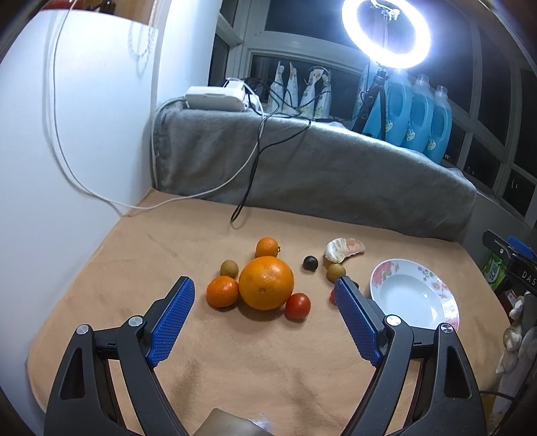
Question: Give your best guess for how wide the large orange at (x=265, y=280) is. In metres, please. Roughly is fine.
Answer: 0.06 m

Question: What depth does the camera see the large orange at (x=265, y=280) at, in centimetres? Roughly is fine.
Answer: 21 cm

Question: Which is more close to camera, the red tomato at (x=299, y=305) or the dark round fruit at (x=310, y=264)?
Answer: the red tomato

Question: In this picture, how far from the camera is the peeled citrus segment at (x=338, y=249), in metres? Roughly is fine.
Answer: 0.32 m

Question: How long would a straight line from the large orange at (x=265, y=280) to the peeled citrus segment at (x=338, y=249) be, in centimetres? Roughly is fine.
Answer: 16 cm

